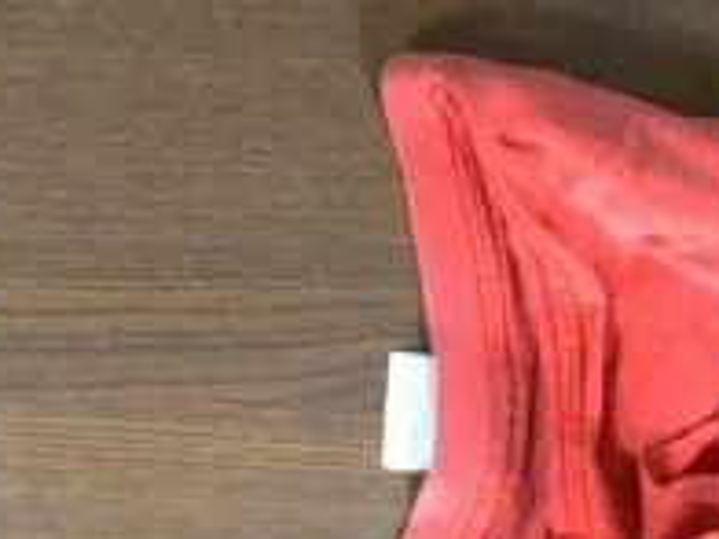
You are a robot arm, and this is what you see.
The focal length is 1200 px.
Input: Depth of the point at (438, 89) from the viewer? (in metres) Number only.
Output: 0.310
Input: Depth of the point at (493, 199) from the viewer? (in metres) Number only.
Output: 0.317
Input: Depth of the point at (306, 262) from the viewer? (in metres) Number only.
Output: 0.338
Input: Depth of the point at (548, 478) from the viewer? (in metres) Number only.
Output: 0.339
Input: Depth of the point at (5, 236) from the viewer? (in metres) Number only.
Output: 0.330
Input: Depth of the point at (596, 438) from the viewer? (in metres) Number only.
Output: 0.338
